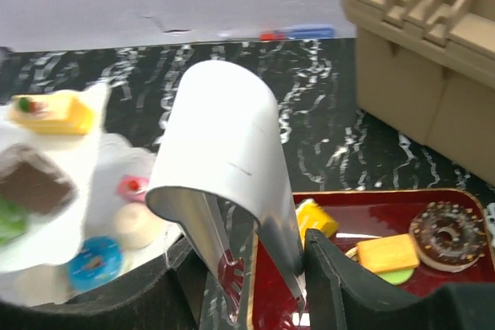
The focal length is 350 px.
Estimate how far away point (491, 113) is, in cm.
30.2
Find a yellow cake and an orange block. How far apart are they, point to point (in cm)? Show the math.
Yellow cake: pixel (55, 112), depth: about 31.7 cm
Orange block: pixel (386, 252), depth: about 34.9 cm
Gap across the image: about 34.3 cm
Depth gap = 34.9 - 31.7 = 3.2 cm
Distance = sqrt(gap across the image^2 + depth gap^2) = sqrt(34.3^2 + 3.2^2) = 34.4 cm
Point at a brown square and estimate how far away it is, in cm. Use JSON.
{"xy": [30, 180], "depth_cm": 26.7}
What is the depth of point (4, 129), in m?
0.346
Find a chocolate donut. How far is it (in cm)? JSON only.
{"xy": [447, 232], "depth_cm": 34.6}
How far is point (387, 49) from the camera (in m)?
0.336
